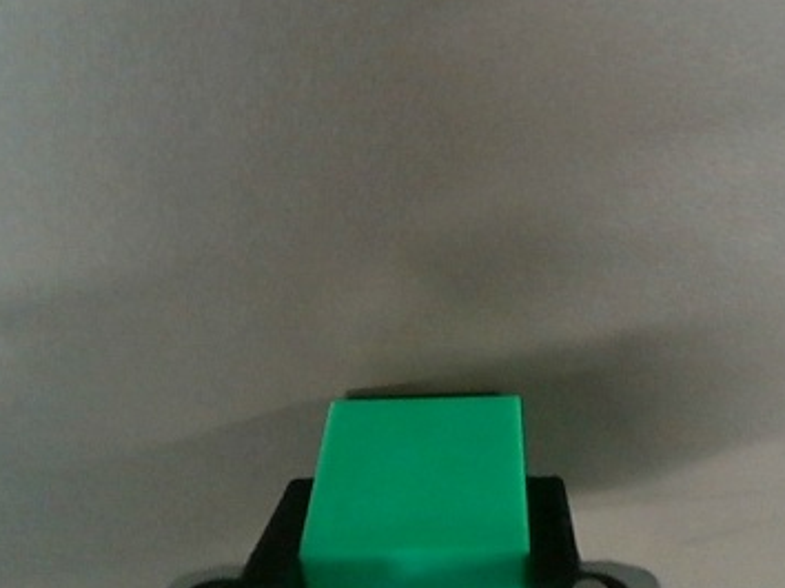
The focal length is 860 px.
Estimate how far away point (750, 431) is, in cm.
16.7
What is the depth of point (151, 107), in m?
0.136
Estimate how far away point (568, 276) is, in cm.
15.1
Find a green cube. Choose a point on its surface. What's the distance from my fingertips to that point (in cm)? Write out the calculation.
Where the fingertips would meet: pixel (425, 522), depth ≈ 16.4 cm
Green cube: pixel (420, 542), depth ≈ 13.0 cm
Ahead = object depth - fingertip depth = 13.0 - 16.4 = -3.4 cm
Right of the fingertips ≈ 0.1 cm
Down from the fingertips ≈ -0.9 cm
Straight-line distance = √(ahead² + right² + down²) = √((-3.4)² + 0.1² + (-0.9)²) = 3.5 cm
